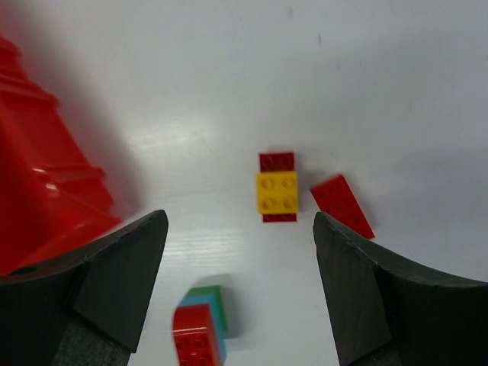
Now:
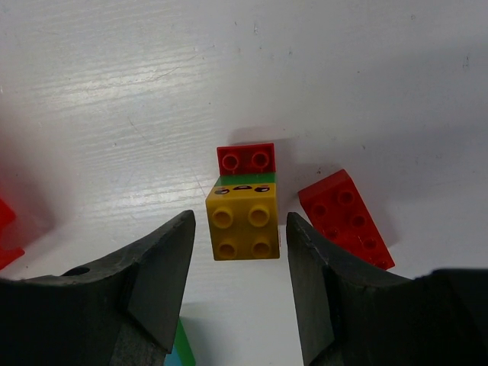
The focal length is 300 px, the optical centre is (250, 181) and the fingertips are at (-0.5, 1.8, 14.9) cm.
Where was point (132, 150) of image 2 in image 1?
[200, 158]
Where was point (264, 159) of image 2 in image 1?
[288, 162]
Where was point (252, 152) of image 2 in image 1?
[280, 157]
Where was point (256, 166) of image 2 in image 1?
[283, 166]
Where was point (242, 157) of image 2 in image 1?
[275, 160]
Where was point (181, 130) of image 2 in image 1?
[235, 143]
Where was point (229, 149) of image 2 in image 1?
[267, 155]
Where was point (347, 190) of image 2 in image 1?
[342, 186]
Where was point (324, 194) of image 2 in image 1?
[326, 187]
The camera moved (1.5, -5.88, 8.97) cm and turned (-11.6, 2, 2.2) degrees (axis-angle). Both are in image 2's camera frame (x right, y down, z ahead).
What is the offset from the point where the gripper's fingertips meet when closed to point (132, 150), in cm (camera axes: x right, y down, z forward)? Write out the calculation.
Match in image 1: (200, 158)
Lens distortion: small
Without the rotation = (200, 158) rotated by (11.6, -2, -2.2) degrees = (185, 97)
Parallax in x = 185 − 132 = 53 px
Pixels from centre = 185 − 250 = -65 px
Depth = (focal length × move right − pixels from centre × move ahead) ÷ parallax = (300 × 1.5 − (-65) × 8.97) ÷ 53 = (450 − (-583.05)) ÷ 53 = 1033.05 ÷ 53 = 19.5 cm
Right of the camera = (x − centre x) × depth ÷ focal length = (132 − 250) × 19.5 ÷ 300 = -7.7 cm
Down from the camera = (y − centre y) × depth ÷ focal length = (150 − 181) × 19.5 ÷ 300 = -2.0 cm
Offset = (right, down, depth) − fingertips = (-7.7, -2.0, 19.5) − (-0.5, 1.8, 14.9) = (-7.2, -3.8, 4.6) cm
Between the fingers? no
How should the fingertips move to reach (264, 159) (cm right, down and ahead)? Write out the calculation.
Match in image 1: (288, 162)
Lens distortion: small
Without the rotation = (288, 162) rotated by (11.6, -2, -2.2) degrees = (277, 98)
Parallax in y = 98 − 159 = -61 px
Pixels from centre = 98 − 181 = -83 px
Depth = (focal length × move down − pixels from centre × move ahead) ÷ parallax = (300 × (-5.88) − (-83) × 8.97) ÷ (-61) = (-1764 − (-744.51)) ÷ (-61) = -1019.49 ÷ (-61) = 16.7 cm
Right of the camera = (x − centre x) × depth ÷ focal length = (264 − 250) × 16.7 ÷ 300 = 0.8 cm
Down from the camera = (y − centre y) × depth ÷ focal length = (159 − 181) × 16.7 ÷ 300 = -1.2 cm
Offset = (right, down, depth) − fingertips = (0.8, -1.2, 16.7) − (-0.5, 1.8, 14.9) = (1.3, -3.0, 1.8) cm
Between the fingers? no
